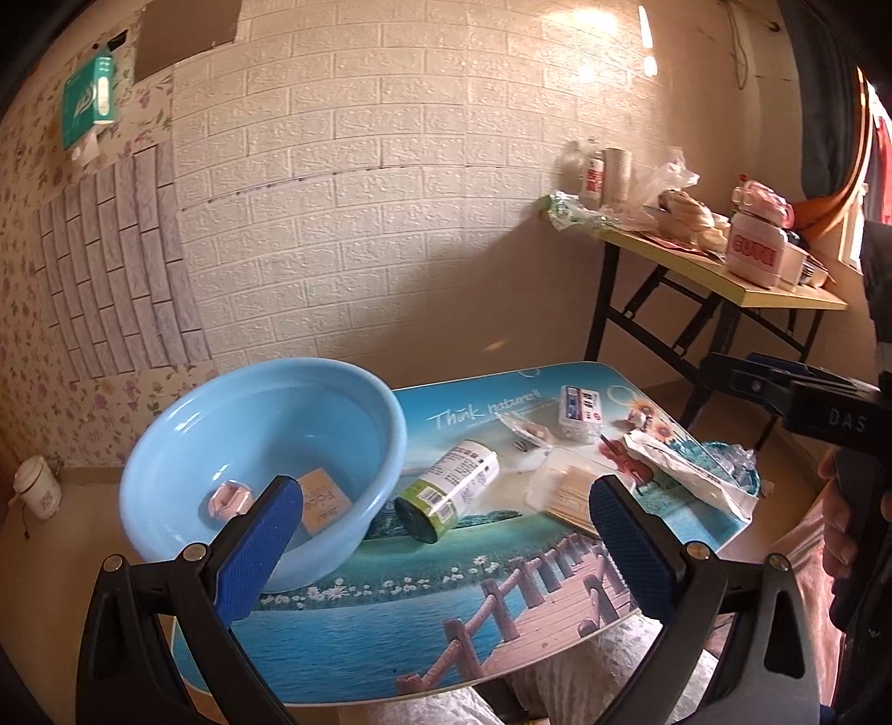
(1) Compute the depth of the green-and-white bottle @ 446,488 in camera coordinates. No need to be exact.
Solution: 26 centimeters
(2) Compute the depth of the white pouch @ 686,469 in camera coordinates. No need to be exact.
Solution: 28 centimeters
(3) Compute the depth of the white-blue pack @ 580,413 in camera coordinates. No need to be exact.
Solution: 36 centimeters
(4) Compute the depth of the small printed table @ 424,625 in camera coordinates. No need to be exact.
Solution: 20 centimeters
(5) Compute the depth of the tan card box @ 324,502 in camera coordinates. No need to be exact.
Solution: 27 centimeters
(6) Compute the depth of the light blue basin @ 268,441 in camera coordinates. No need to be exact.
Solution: 34 centimeters
